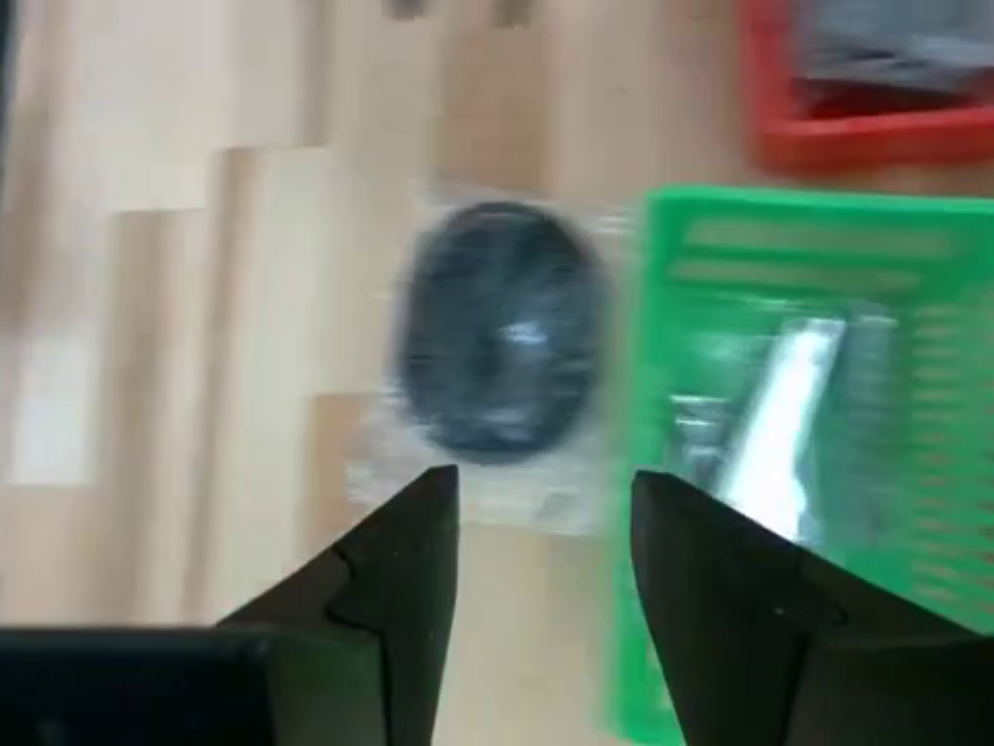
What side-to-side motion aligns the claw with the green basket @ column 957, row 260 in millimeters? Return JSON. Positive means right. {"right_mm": 135}
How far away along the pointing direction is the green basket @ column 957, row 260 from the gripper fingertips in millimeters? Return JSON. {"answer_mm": 108}
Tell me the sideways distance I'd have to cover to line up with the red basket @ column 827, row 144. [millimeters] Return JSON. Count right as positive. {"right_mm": 96}
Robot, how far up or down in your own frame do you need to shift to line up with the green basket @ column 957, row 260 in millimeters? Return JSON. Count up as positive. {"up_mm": 17}
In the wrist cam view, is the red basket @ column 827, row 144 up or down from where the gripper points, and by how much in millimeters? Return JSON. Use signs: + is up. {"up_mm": 50}
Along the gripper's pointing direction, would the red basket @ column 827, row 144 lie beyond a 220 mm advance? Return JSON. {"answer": false}
